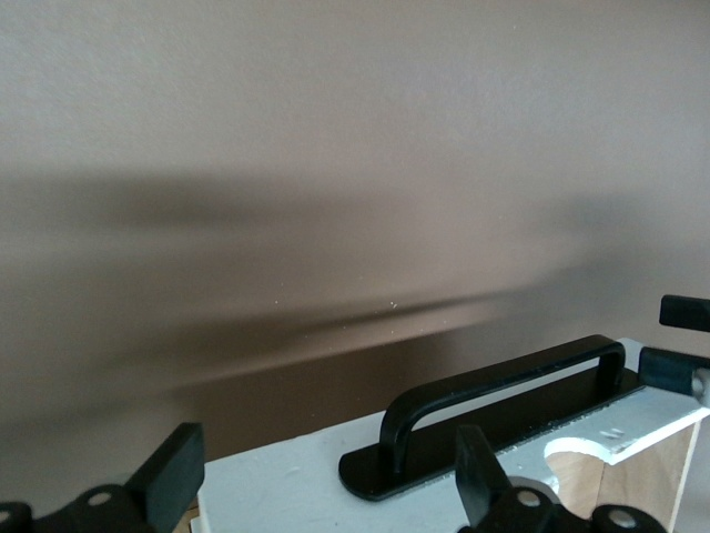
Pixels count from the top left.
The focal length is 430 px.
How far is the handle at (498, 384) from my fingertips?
111 millimeters

